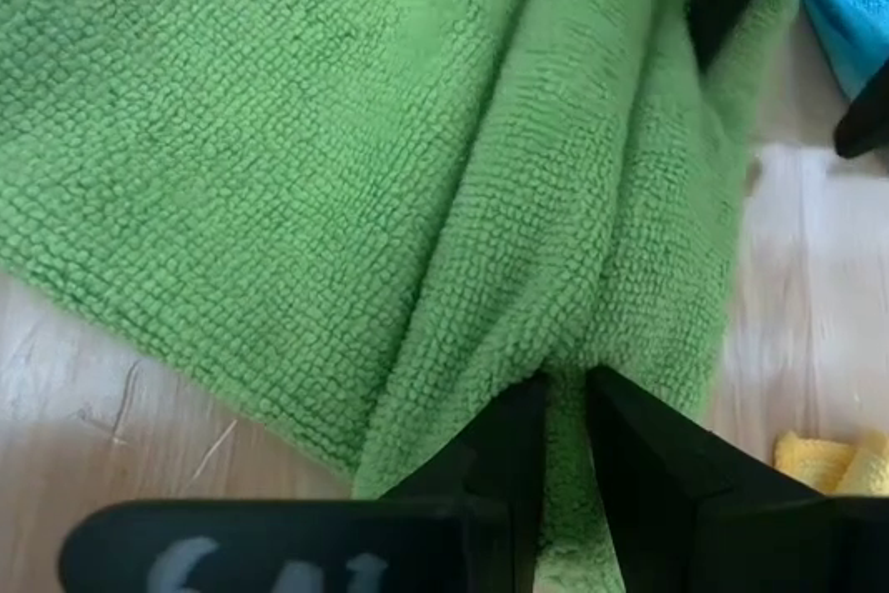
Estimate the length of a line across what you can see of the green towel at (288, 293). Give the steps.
Physical size ≈ 12.9 cm
Opposite edges: (47, 293), (728, 293)
Apparent size = 728 - 47 = 681 px
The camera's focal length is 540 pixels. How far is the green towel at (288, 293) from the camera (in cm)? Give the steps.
Depth = focal length · physical size / apparent size = 540 · 12.9 / 681 = 10.2 cm
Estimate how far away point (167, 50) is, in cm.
10.4
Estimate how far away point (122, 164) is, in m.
0.099
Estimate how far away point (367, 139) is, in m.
0.113
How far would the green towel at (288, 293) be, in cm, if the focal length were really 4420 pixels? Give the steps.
Depth = focal length · physical size / apparent size = 4420 · 12.9 / 681 = 83.7 cm
